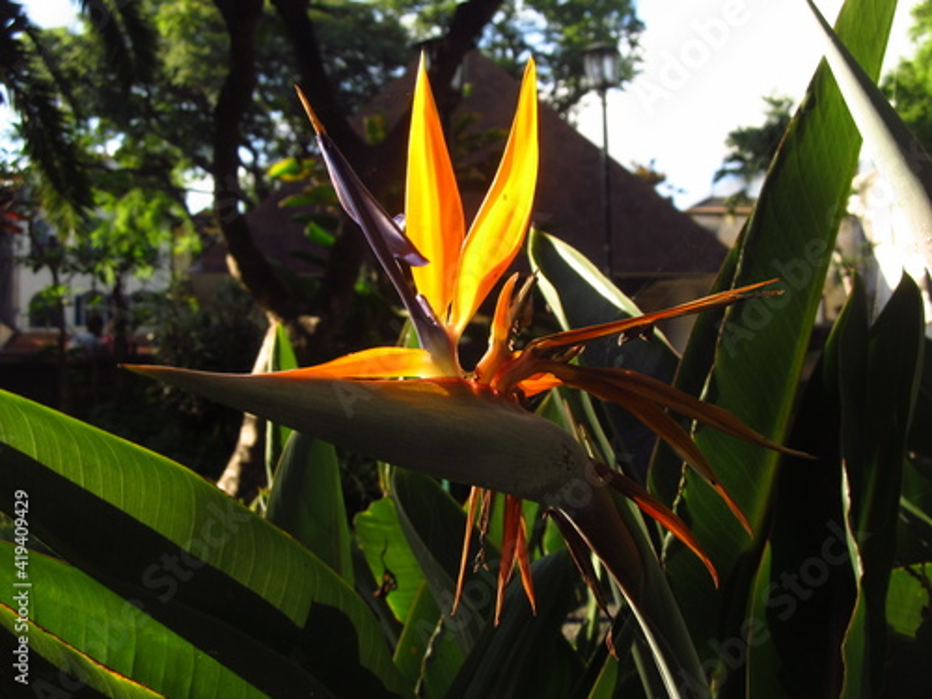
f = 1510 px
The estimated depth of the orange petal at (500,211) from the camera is 0.517 meters.
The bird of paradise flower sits 0.504 meters from the camera.
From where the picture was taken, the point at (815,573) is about 0.648 meters away.
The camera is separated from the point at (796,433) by 0.676 meters.
